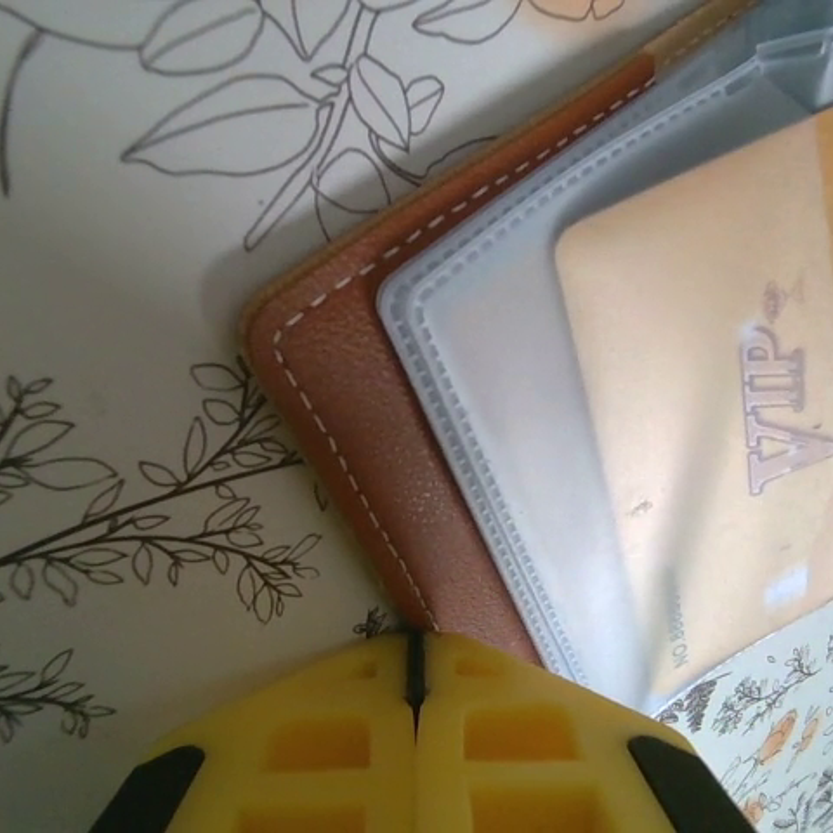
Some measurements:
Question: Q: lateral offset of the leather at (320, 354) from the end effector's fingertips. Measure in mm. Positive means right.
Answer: -10

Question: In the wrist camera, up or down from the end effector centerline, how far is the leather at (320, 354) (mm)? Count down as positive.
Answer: -48

